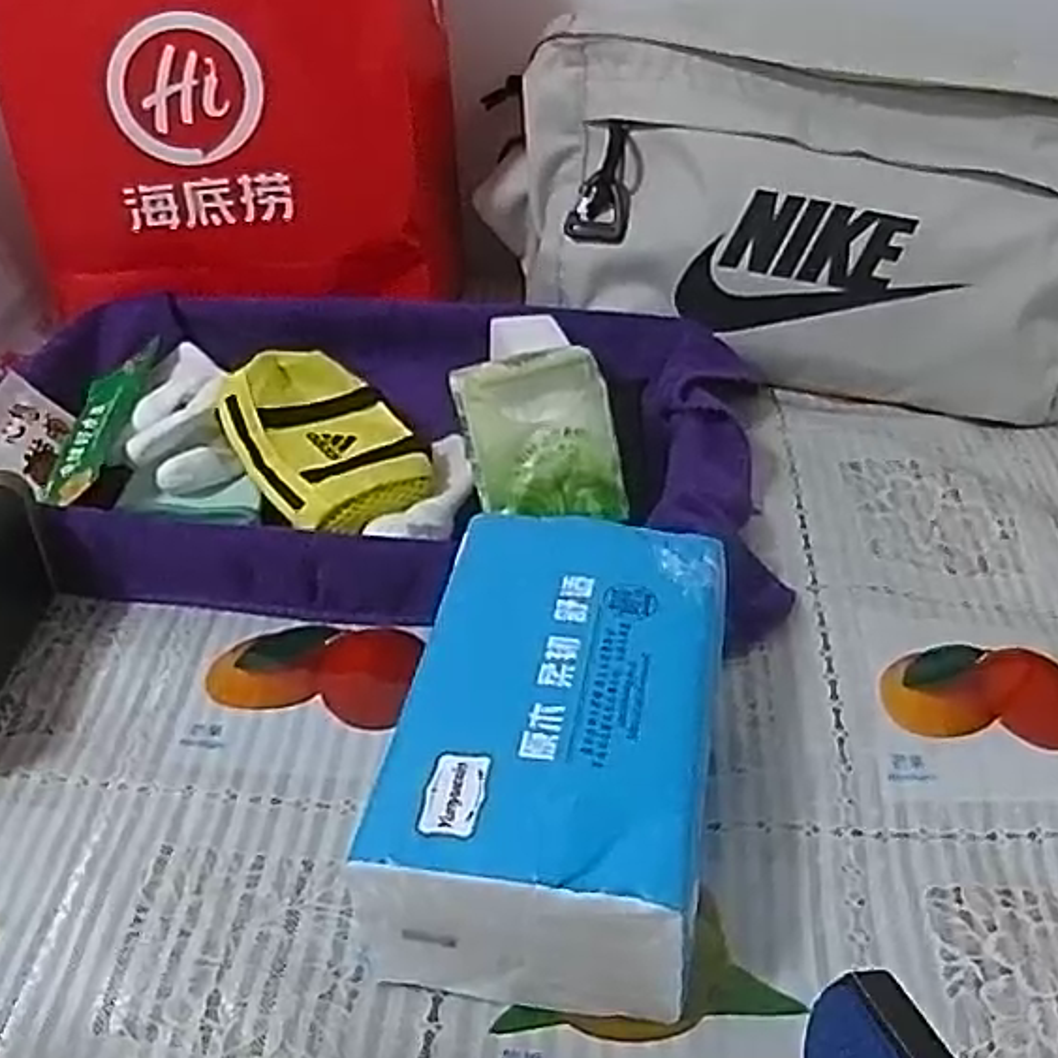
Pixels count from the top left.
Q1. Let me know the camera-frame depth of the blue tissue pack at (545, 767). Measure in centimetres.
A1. I'd say 30.1 cm.

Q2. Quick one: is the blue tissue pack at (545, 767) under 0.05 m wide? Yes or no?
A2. no

